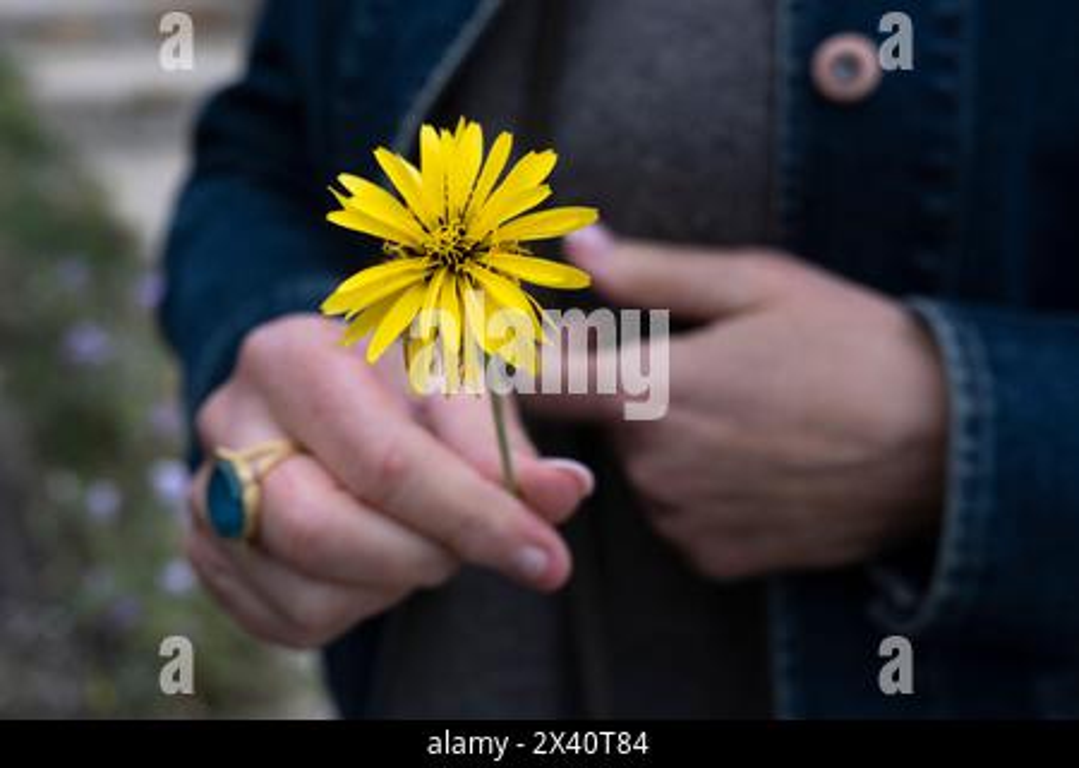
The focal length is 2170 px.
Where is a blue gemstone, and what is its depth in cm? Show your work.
Location: (226, 500)
Edges: (221, 462), (228, 536)
Span in pixels = √((228 − 221)² + (536 − 462)²) = 74 px
True span ≈ 1.4 cm
Distance from the camera = focal length × true span / span in pixels = 2170 × 1.4 / 74 = 41.1 cm
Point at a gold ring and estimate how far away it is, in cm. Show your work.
Location: (240, 486)
Edges: (216, 534), (272, 440)
Span in pixels = √((272 − 216)² + (534 − 440)²) = 109 px
True span ≈ 2.1 cm
Distance from the camera = focal length × true span / span in pixels = 2170 × 2.1 / 109 = 41.8 cm
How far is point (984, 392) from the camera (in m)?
0.445
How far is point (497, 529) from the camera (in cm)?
38.5
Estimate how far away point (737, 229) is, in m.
0.475
